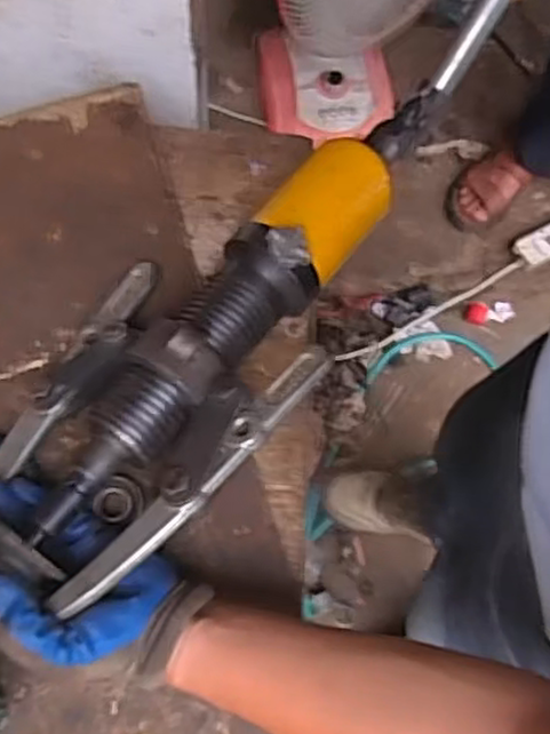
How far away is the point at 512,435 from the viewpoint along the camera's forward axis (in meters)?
0.751

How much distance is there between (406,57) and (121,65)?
100.6cm

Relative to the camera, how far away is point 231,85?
1.580 m

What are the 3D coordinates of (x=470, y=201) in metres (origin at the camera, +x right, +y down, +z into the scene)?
(0.340, -0.286, 1.441)

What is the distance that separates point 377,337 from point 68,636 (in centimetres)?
108.5

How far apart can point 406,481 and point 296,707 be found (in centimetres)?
93.2

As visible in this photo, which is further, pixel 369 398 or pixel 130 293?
pixel 369 398

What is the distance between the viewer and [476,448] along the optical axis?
2.804 ft

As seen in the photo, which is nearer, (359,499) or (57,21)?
(57,21)

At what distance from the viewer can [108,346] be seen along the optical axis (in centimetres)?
54.0

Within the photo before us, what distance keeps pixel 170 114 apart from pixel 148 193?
14.6cm

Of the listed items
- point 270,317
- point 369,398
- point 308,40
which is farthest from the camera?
point 369,398

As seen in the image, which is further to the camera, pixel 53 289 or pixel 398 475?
pixel 398 475

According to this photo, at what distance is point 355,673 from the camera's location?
1.323ft

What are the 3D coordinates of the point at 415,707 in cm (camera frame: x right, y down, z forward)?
(6.7, 16.2, 37.8)

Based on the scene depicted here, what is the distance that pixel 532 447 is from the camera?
0.439m

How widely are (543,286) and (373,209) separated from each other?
0.987m

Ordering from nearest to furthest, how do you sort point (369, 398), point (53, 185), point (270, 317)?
point (270, 317) < point (53, 185) < point (369, 398)

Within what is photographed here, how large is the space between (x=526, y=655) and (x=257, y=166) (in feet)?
1.320

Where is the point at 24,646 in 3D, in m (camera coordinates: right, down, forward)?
(-0.136, 0.152, 0.428)

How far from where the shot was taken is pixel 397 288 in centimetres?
146.2

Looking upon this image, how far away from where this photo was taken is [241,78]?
1581 millimetres

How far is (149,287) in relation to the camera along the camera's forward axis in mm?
589
